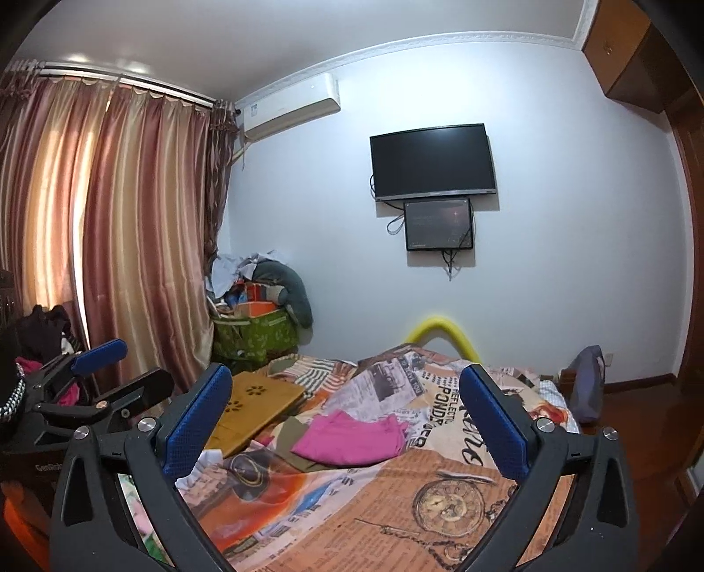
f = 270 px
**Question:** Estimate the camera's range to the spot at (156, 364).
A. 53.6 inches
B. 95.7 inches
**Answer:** A.

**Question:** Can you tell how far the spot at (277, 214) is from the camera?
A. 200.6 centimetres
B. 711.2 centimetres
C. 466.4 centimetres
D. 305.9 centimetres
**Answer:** A.

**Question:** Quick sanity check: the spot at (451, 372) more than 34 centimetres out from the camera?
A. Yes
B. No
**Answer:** A.

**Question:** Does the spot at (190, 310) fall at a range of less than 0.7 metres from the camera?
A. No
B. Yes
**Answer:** A.

